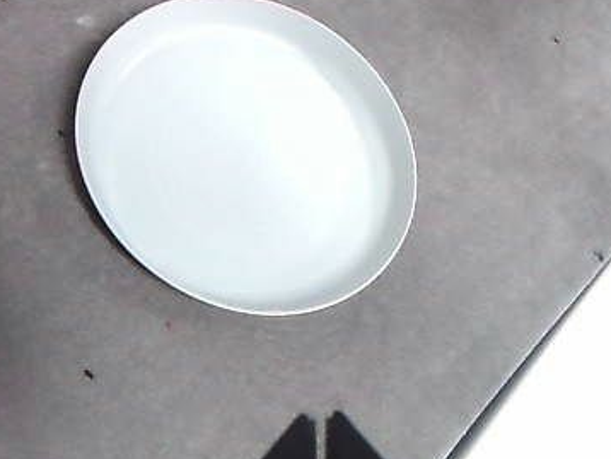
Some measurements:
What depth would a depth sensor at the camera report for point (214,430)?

Maybe 0.368 m.

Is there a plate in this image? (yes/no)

Yes

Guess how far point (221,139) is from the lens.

The camera is 0.423 m from point (221,139).

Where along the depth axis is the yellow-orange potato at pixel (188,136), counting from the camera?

The camera can't see the yellow-orange potato from here.

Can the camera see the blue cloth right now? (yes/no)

No

